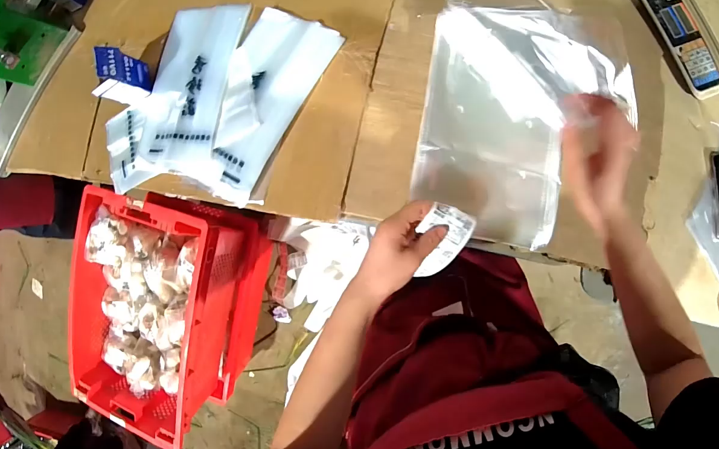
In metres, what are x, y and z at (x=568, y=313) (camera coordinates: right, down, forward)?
(0.893, 0.365, 1.378)

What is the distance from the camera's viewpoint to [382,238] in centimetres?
39.4

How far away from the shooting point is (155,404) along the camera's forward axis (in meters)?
0.891

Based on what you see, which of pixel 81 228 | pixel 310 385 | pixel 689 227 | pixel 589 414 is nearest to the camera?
pixel 589 414

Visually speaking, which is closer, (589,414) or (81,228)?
(589,414)

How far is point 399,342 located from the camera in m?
0.505

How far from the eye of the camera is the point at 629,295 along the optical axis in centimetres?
30.1

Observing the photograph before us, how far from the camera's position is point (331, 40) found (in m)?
0.494

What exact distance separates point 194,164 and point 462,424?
0.485 metres

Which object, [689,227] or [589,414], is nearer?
[589,414]

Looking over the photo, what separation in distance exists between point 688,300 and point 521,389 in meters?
0.543

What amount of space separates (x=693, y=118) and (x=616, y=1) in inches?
10.32

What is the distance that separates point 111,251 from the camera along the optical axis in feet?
2.572

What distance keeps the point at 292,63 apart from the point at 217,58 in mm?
123

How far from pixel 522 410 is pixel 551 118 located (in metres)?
0.409

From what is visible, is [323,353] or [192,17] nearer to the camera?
[323,353]

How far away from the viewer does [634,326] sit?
30.6 centimetres

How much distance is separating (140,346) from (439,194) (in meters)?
0.956

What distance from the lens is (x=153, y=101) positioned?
519 mm

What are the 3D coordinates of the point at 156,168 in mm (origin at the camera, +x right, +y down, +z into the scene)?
(-319, -96, 516)

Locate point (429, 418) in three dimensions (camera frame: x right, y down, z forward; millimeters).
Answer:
(49, 140, 240)

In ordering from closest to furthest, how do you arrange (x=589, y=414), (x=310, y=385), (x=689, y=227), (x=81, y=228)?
(x=589, y=414), (x=310, y=385), (x=689, y=227), (x=81, y=228)

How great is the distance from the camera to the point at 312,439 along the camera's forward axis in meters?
0.340
